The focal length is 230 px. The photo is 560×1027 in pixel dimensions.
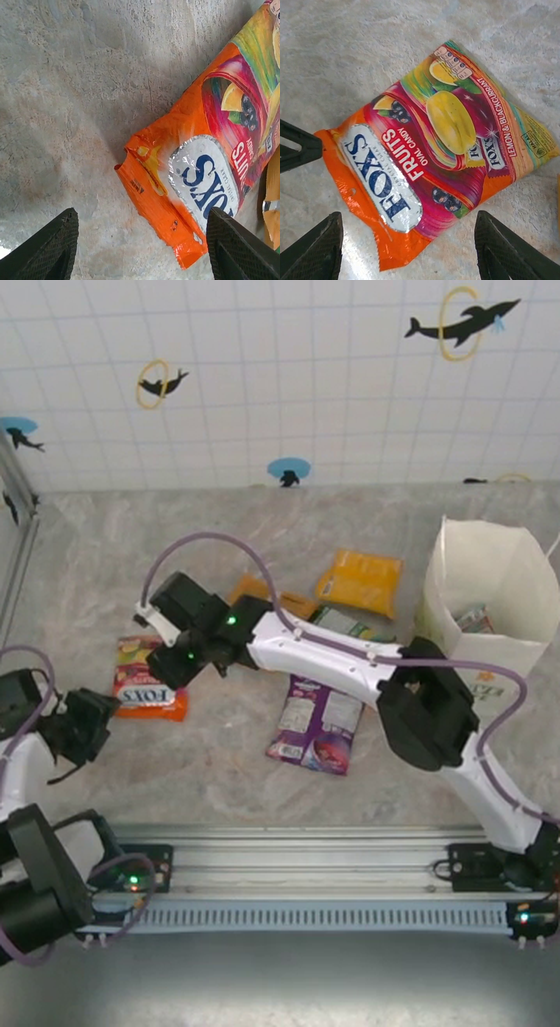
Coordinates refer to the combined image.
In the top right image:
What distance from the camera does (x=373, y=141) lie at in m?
0.184

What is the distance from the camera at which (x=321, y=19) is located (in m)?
0.260

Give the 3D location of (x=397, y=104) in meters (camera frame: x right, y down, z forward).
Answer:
(-0.018, -0.029, 0.189)

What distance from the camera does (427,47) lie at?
0.231 metres

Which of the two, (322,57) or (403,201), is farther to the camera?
(322,57)

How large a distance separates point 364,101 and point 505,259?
194 mm

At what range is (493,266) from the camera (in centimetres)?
8.1

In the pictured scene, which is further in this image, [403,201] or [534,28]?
[534,28]

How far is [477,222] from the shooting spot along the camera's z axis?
0.307 feet

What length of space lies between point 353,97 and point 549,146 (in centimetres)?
18.2

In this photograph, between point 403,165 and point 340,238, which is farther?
point 403,165

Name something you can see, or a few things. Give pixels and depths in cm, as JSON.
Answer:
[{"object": "orange packet", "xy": [431, 157], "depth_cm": 17.8}]

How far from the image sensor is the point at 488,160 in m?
0.180

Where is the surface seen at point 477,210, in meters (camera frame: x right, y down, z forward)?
(0.047, 0.058, 0.191)

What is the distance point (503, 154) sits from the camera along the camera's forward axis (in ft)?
0.591

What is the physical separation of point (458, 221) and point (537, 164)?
0.077m

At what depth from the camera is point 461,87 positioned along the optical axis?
0.188 meters

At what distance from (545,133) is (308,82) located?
0.774 ft
